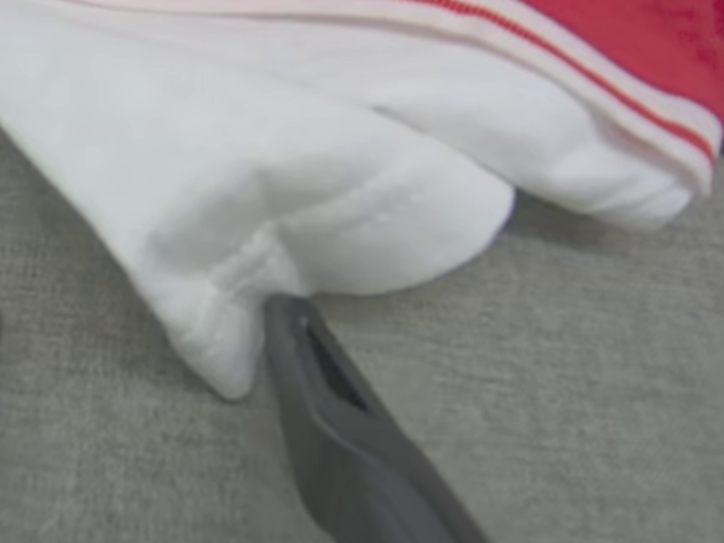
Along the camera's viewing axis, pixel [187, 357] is 9.8 cm out.
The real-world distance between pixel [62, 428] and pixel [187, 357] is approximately 2.0 cm.
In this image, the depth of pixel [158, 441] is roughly 9.6 cm.
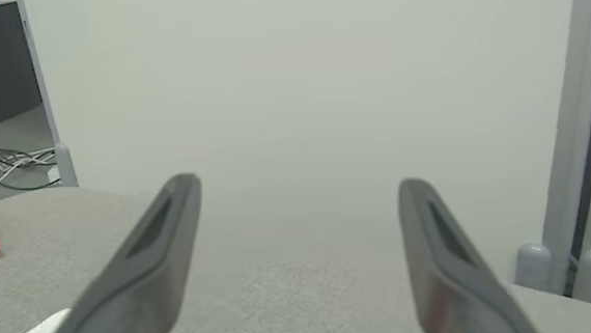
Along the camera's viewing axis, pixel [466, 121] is 62.0 cm out.
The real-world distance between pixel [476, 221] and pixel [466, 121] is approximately 13.7 cm.
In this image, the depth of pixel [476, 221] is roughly 66.1 cm.
